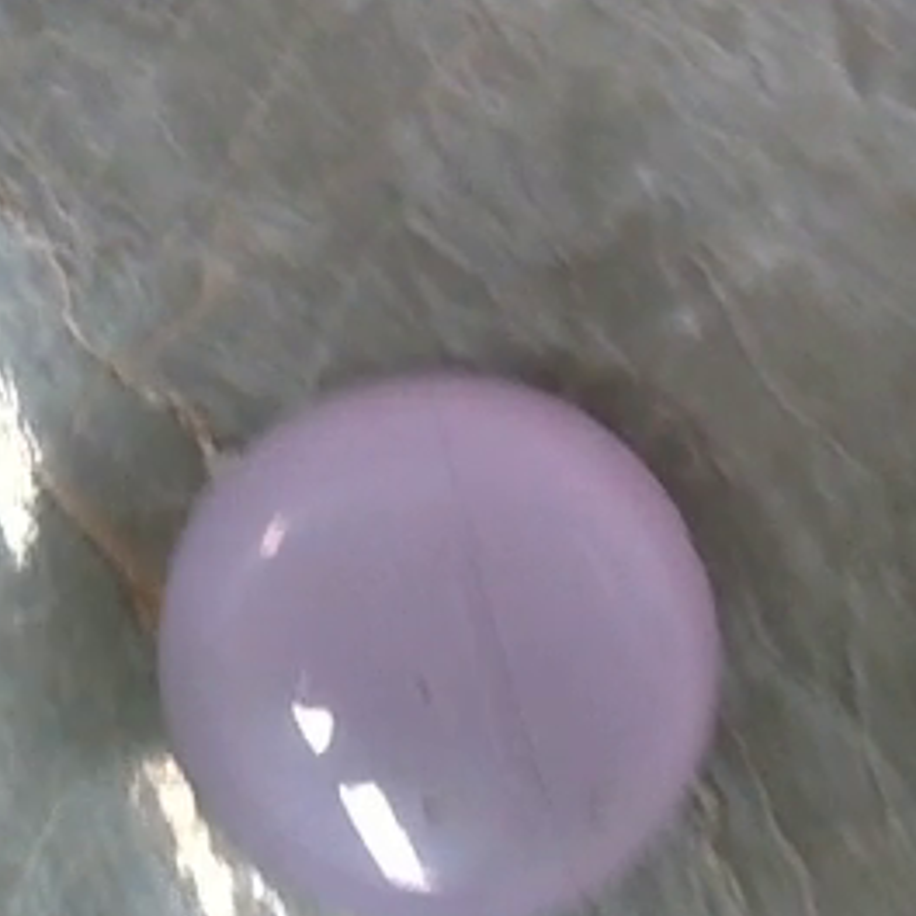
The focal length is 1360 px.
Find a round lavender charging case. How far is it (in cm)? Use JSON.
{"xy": [438, 636], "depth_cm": 11.5}
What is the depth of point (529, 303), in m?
0.131
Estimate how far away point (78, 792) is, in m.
0.135
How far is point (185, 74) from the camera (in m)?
0.132
